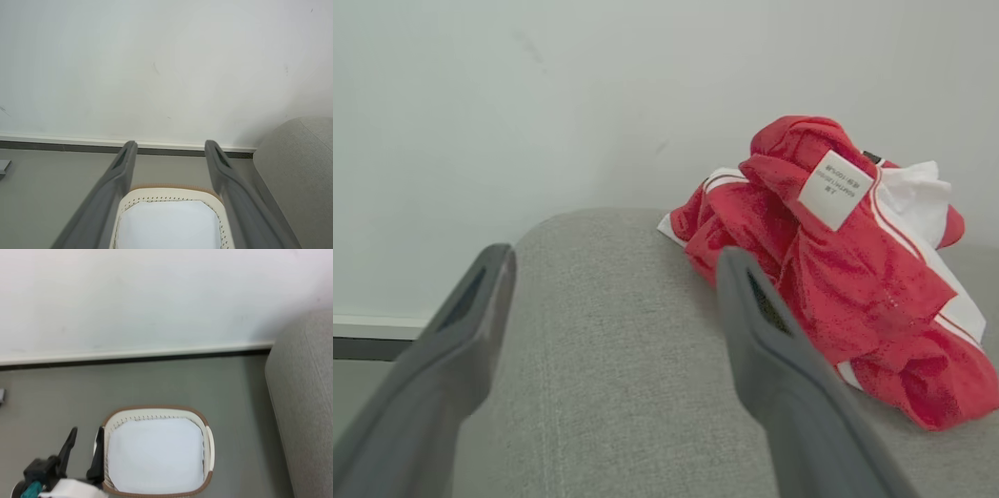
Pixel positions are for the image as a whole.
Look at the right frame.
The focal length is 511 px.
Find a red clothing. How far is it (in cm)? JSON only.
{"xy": [854, 303], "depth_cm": 24.5}
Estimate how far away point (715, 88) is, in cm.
55.8
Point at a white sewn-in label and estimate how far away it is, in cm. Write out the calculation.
Position in the image: (836, 190)
Opposite edges: (815, 214), (852, 165)
Apparent span = √((852 − 815)² + (214 − 165)²) = 61 px
Actual span ≈ 2.9 cm
Depth = focal length × actual span ÷ apparent span = 511 × 2.9 ÷ 61 = 24.3 cm
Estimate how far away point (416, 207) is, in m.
0.572
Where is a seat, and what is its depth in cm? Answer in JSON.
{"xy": [633, 440], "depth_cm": 25.2}
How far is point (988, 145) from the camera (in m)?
0.668
